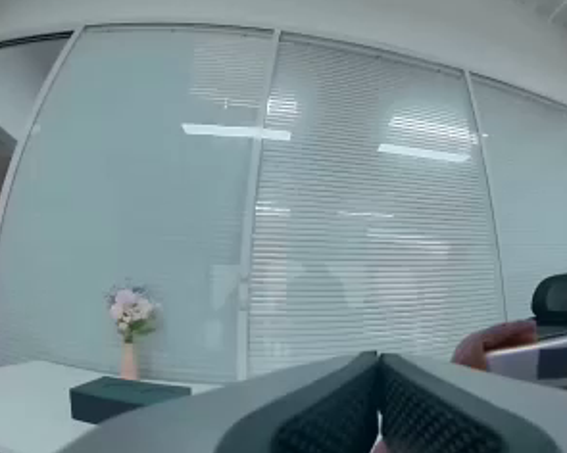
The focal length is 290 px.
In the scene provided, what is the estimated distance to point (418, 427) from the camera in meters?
0.076

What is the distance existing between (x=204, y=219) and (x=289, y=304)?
1.416ft

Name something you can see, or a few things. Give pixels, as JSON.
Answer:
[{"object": "small box", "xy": [127, 396]}]

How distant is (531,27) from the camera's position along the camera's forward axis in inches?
58.23

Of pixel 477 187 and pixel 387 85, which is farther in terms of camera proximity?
pixel 387 85

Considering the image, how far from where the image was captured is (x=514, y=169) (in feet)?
3.743

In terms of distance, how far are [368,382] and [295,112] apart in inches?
48.96

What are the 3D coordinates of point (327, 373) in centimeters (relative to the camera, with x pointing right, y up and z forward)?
(1.3, -5.1, 9.4)

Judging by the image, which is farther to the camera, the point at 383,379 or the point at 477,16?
the point at 477,16

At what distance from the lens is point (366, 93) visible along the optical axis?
1.246m

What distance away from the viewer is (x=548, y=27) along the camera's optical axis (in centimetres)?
150.9

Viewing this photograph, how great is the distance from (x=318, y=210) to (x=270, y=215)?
180 millimetres

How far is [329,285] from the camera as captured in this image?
103.0 centimetres

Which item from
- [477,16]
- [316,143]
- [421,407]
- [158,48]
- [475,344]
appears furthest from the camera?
[477,16]

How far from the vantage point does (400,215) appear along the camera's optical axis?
1.089 metres

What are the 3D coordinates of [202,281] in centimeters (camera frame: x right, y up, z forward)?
(-28.5, -19.0, 105.2)

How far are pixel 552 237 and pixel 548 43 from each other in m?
1.835

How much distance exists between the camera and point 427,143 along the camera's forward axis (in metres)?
1.175
